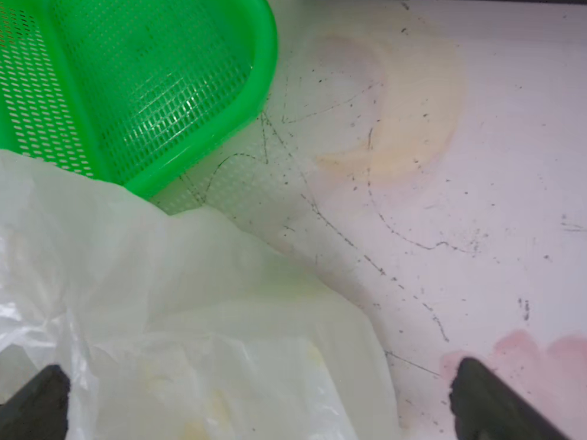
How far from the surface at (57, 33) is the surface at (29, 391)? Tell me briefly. ~48.7 centimeters
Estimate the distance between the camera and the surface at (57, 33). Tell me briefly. The surface at (57, 33) sits about 43.4 centimeters away.
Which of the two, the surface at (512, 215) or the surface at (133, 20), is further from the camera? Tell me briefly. The surface at (133, 20) is farther.
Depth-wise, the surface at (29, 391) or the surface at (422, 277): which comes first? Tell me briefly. The surface at (29, 391) is nearer.
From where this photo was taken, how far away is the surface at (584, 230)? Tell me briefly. Somewhere near 30.7 centimeters.
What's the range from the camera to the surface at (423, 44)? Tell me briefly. About 33.6 centimeters from the camera.
